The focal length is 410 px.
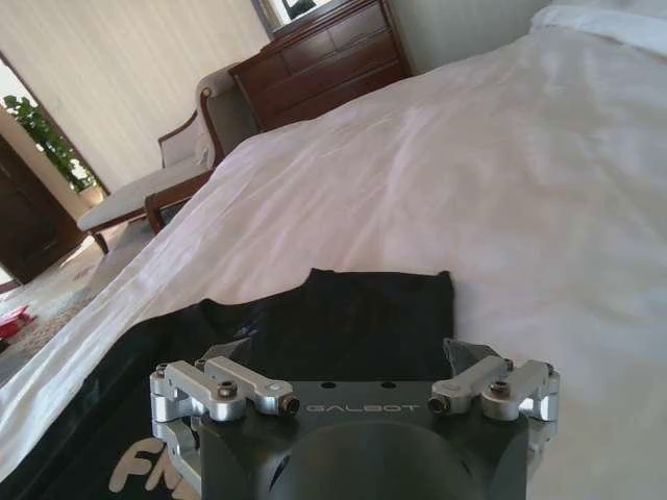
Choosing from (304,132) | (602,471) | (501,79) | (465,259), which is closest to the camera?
(602,471)

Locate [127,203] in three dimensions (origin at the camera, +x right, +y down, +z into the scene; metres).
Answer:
(-1.655, -0.416, 3.342)

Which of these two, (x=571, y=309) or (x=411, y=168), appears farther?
(x=411, y=168)

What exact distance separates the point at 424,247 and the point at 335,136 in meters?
0.61

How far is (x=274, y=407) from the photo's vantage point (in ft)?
0.40

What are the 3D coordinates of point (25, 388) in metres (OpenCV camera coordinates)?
(-0.464, 0.206, 0.619)

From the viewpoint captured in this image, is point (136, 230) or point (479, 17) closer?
point (479, 17)

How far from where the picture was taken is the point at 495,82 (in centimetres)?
82.4

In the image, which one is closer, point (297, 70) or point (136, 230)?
point (297, 70)

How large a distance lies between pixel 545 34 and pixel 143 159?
148.29 inches

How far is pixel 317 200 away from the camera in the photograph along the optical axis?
715mm

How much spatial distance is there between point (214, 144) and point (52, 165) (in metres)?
3.02

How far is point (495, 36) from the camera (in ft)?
9.23

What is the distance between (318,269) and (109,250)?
12.731 feet

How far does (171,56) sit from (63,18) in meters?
0.94

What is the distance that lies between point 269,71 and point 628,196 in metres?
2.77

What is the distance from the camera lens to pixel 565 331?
0.31 m

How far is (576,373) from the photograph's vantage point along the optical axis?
27.9 cm

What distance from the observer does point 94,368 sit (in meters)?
0.51

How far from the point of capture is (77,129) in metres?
3.90

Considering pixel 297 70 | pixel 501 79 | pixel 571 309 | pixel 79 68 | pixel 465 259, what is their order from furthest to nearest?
pixel 79 68
pixel 297 70
pixel 501 79
pixel 465 259
pixel 571 309

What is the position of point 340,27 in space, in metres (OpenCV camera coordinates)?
(0.073, -1.430, 2.552)

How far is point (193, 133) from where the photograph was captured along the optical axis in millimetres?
3515
